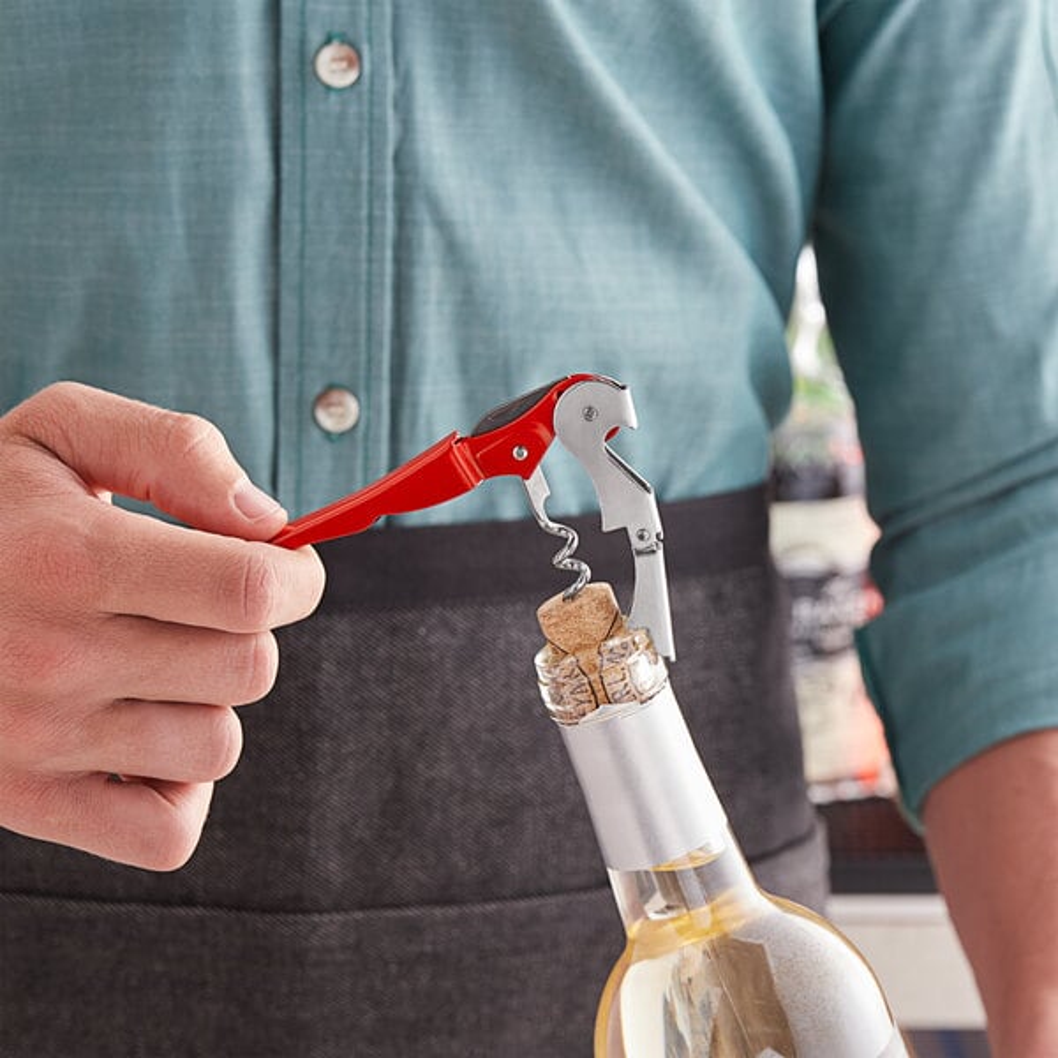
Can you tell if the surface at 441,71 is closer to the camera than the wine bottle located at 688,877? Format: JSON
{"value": false}
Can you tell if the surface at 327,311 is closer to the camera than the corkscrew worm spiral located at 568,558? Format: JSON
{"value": false}
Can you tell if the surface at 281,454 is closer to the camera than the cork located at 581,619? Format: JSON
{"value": false}
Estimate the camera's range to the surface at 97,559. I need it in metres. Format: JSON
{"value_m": 0.654}
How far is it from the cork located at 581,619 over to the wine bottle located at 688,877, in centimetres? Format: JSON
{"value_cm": 8.4}
